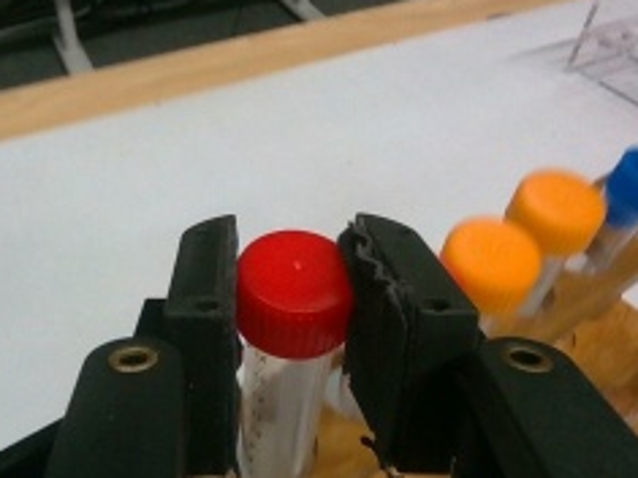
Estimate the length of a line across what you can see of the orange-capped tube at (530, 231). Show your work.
Real size ≈ 1.8 cm
Edges: (505, 215), (569, 257)
Size in the image = √((569 − 505)² + (257 − 215)²) = 77 px
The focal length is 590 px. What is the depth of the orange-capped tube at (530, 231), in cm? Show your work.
Distance from the camera = focal length × real size / size in the image = 590 × 1.8 / 77 = 13.8 cm
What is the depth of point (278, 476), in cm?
12.1
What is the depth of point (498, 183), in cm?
34.6
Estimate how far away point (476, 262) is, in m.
0.128
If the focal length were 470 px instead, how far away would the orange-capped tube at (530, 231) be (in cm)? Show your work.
Distance from the camera = focal length × real size / size in the image = 470 × 1.8 / 77 = 11.0 cm
